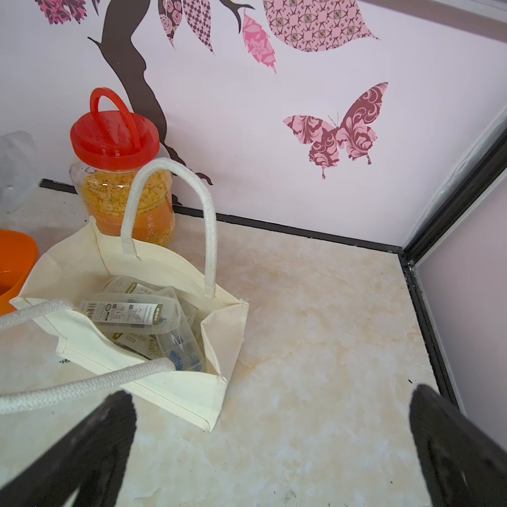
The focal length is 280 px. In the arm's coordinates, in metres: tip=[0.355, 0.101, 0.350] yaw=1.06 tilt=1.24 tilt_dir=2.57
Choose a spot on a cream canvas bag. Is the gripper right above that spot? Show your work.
Cream canvas bag: at (175, 400)
Spot straight below the gripper: (220, 501)
Error right in the picture ~ -0.070 m
Error up in the picture ~ 0.086 m
Picture right, in the arm's axes = (cos(yaw), sin(yaw)) = (cos(1.06), sin(1.06)) = (0.489, 0.872)
Picture up, in the arm's axes = (-sin(yaw), cos(yaw)) = (-0.872, 0.489)
Move = error right * picture right + error up * picture up = -0.070 * (0.489, 0.872) + 0.086 * (-0.872, 0.489) = (-0.109, -0.019) m
Target = tip + move = (0.355, 0.101) + (-0.109, -0.019) = (0.246, 0.082) m
Distance to move = sqrt((-0.109)**2 + (-0.019)**2) = 0.111 m
Lined up (within 0.02 m)? 0.111 >= 0.02, so no
